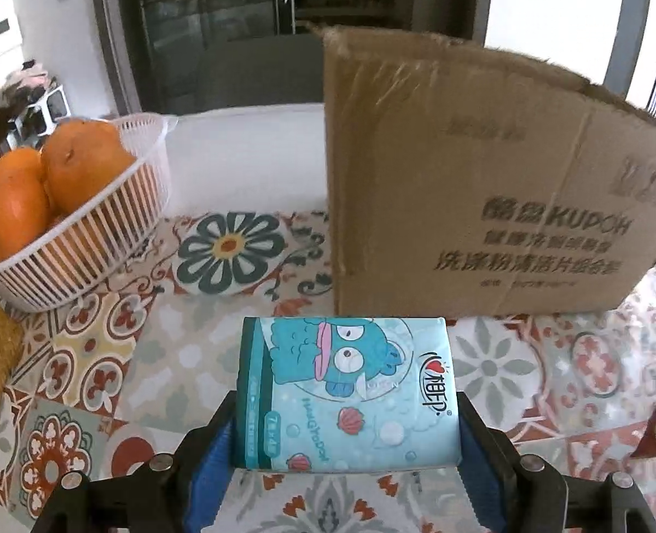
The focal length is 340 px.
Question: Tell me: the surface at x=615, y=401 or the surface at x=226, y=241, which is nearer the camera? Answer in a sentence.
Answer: The surface at x=615, y=401 is closer to the camera.

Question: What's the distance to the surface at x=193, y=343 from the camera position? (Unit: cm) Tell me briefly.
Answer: Around 20 centimetres.

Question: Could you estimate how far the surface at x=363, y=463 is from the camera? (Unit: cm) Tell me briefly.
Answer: About 8 centimetres from the camera.

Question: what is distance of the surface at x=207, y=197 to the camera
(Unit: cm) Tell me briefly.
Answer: About 31 centimetres.

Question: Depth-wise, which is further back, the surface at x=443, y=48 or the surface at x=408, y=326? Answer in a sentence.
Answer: My answer is the surface at x=443, y=48.

